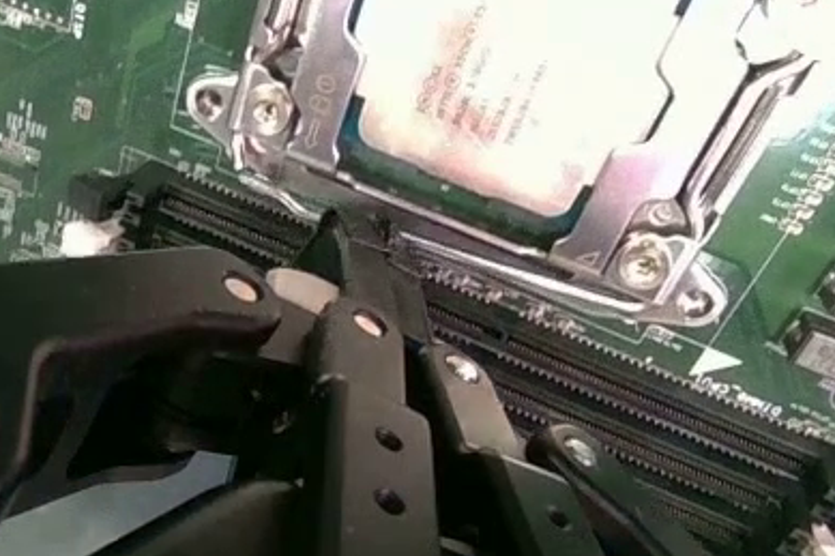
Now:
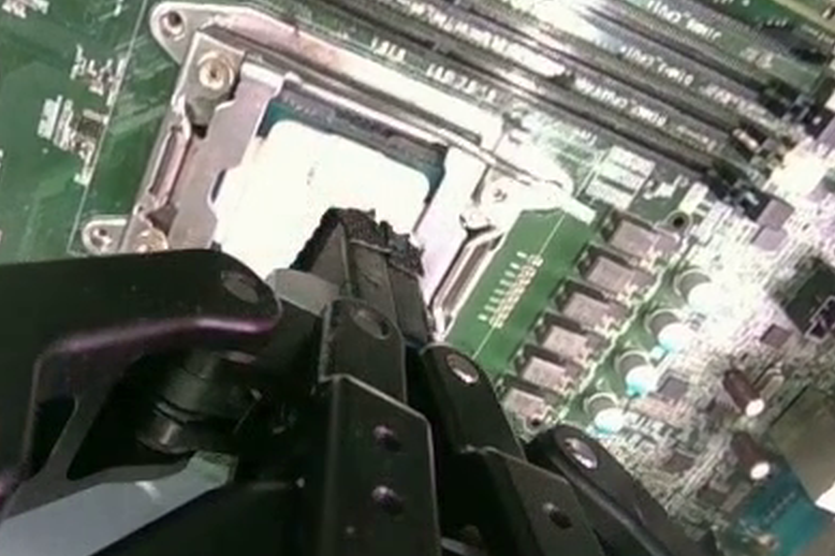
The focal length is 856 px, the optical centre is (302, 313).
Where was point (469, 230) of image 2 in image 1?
[749, 65]
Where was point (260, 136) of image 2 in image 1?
out of view
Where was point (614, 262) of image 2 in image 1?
out of view
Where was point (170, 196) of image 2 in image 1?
[293, 27]
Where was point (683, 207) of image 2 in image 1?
out of view
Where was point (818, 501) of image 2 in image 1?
out of view
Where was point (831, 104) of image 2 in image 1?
out of view
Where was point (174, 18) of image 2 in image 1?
out of view
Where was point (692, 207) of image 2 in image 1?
out of view
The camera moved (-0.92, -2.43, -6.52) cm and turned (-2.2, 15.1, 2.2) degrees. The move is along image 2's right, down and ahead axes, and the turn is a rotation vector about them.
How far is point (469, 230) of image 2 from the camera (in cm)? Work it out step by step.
Match in image 1: (749, 65)
Lens distortion: small
With the camera's turn undone = (749, 65) rotated by (2.2, -15.1, -2.2) degrees = (485, 42)
Shift in y = 42 - 230 = -188 px
Pixels from centre = 42 - 313 = -271 px
Depth = (focal length * move down - pixels from centre * move ahead) / shift = (856 * (-2.43) - (-271) * (-6.52)) / (-188) = (-2080.08 - 1766.92) / (-188) = -3847 / (-188) = 20.5 cm
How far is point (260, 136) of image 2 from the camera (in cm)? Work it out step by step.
Match in image 1: out of view, so can't triangulate
Estimated depth ≈ 19.0 cm
